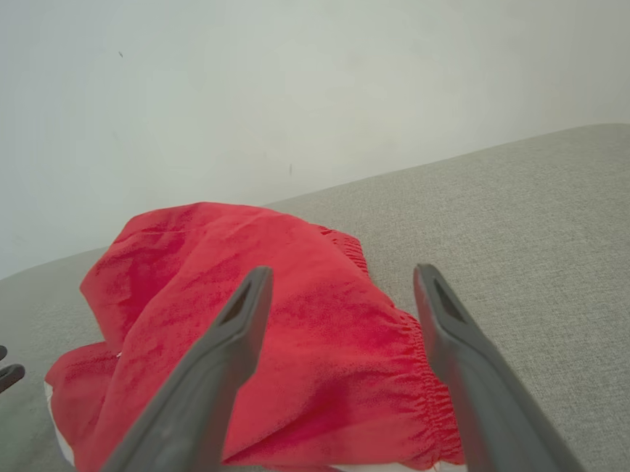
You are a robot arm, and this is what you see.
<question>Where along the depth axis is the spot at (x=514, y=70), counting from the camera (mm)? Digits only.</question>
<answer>543</answer>
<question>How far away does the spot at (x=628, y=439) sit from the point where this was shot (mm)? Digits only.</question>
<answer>130</answer>
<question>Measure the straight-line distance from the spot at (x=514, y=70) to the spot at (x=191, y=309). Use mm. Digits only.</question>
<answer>593</answer>
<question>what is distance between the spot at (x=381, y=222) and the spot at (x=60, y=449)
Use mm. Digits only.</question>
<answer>300</answer>
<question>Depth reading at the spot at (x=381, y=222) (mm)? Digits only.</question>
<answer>340</answer>
